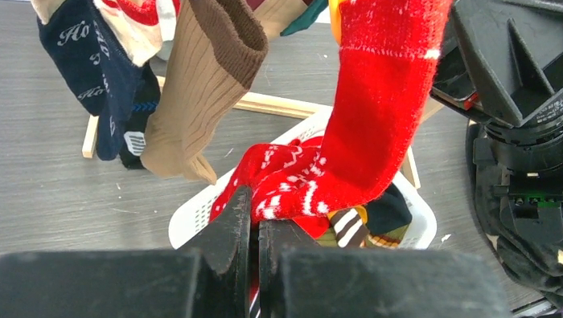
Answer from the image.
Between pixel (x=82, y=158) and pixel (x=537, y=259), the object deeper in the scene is pixel (x=537, y=259).
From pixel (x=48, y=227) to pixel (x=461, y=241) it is 71.6 centimeters.
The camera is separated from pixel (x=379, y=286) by 3.3 centimeters.
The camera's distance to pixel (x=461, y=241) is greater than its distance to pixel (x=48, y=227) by 25.6 centimeters.
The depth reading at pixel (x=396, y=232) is 57.7 centimeters.
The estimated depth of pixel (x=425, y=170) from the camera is 75.5 centimeters.
